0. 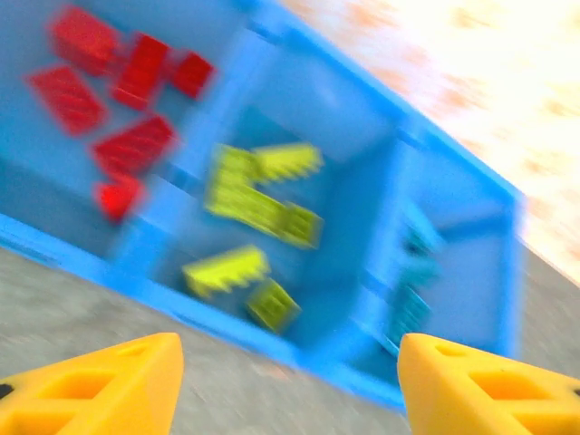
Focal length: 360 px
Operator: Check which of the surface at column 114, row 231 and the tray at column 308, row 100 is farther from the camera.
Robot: The tray at column 308, row 100
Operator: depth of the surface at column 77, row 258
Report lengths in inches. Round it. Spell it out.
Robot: Nine inches
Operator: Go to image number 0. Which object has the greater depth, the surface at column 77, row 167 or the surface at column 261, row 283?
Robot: The surface at column 261, row 283
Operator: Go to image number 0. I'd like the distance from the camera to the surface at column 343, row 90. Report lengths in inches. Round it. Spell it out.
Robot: Twelve inches
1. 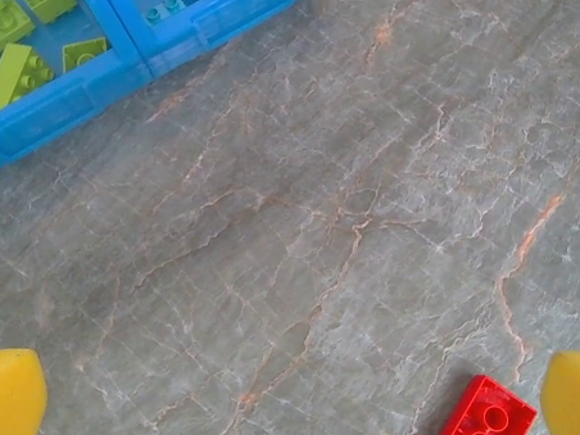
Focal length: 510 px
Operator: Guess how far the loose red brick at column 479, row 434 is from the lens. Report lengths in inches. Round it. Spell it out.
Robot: Eleven inches
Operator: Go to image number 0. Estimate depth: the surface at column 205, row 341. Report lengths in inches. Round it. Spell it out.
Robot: Twelve inches
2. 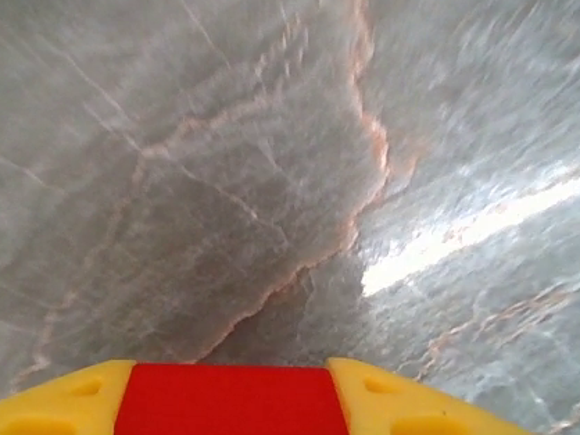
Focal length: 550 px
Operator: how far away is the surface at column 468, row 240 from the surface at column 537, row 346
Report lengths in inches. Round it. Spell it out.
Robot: One inch
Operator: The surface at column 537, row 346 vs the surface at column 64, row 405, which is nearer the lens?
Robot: The surface at column 64, row 405
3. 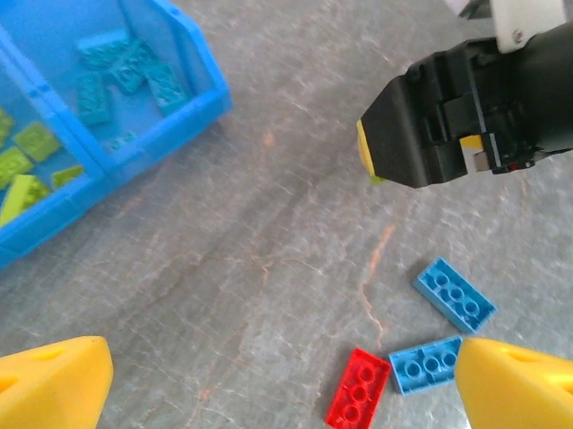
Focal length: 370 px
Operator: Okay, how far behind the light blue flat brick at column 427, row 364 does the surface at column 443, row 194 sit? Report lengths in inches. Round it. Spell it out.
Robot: Three inches
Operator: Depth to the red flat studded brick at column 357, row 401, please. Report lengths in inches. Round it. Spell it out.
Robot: Twelve inches
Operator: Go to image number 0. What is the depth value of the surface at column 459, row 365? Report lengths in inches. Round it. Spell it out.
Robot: Three inches
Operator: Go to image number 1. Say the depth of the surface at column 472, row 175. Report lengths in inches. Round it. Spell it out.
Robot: Thirteen inches
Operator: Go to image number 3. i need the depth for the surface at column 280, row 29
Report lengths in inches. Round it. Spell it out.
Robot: Twenty inches
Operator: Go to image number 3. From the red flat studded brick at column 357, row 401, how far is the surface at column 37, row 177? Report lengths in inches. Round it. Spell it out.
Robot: Sixteen inches
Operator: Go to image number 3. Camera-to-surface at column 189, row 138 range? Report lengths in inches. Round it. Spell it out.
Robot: Sixteen inches
